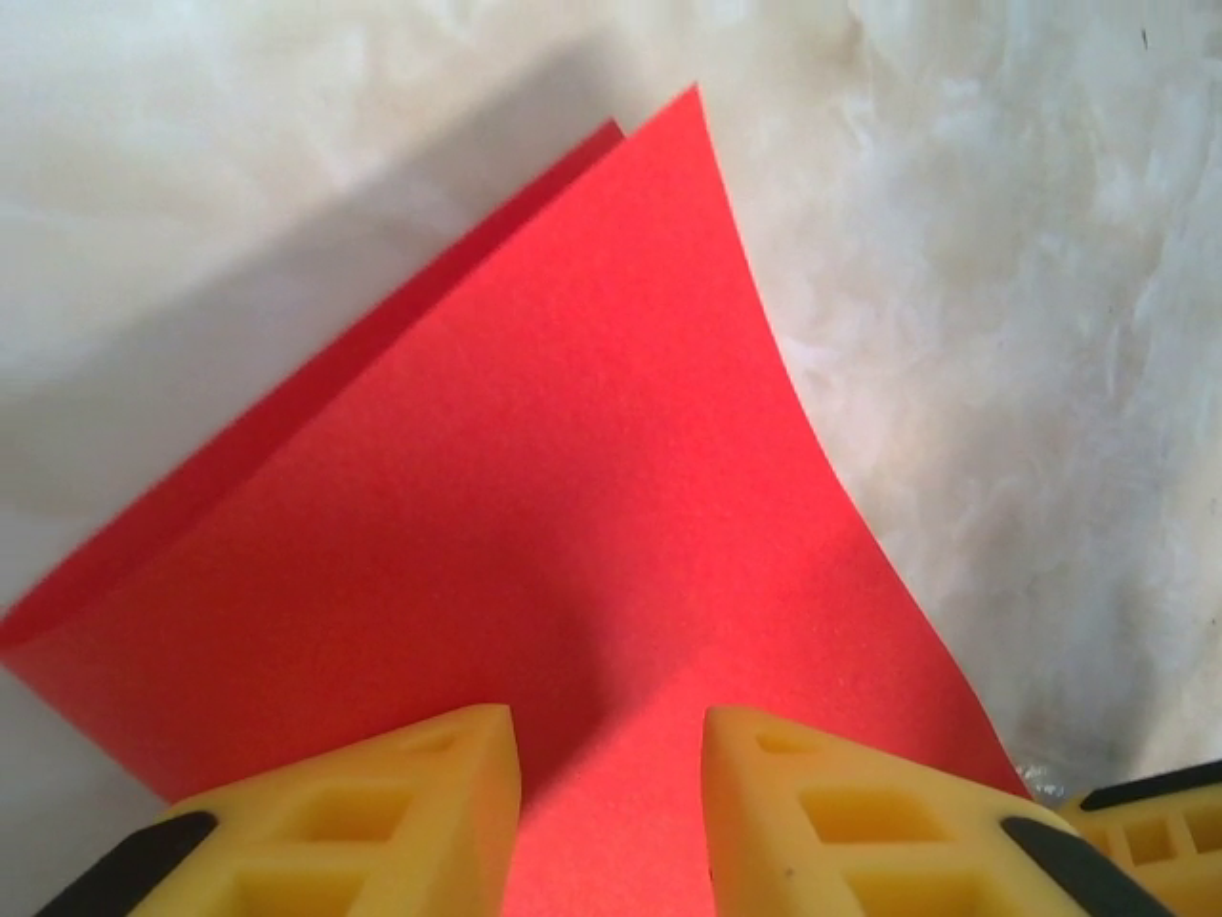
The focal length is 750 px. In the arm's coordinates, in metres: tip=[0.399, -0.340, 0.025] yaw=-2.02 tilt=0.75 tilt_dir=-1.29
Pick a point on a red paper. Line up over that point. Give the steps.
Red paper: at (566, 507)
Where the gripper would land: (576, 724)
Gap right in the image ≈ -0.002 m
Gap up in the image ≈ 0.029 m
Image right, in the arm's axes = (cos(yaw), sin(yaw)) = (cos(-2.02), sin(-2.02)) = (-0.434, -0.901)
Image up, in the arm's axes = (-sin(yaw), cos(yaw)) = (0.901, -0.434)
Move = gap right · image right + gap up · image up = -0.002 · (-0.434, -0.901) + 0.029 · (0.901, -0.434) = (0.027, -0.011) m
Target = tip + move = (0.399, -0.340) + (0.027, -0.011) = (0.426, -0.351) m
Length of the move = √(0.027² + (-0.011)²) = 0.029 m
Lined up before moving (within 0.02 m)? 0.029 ≥ 0.02, so no
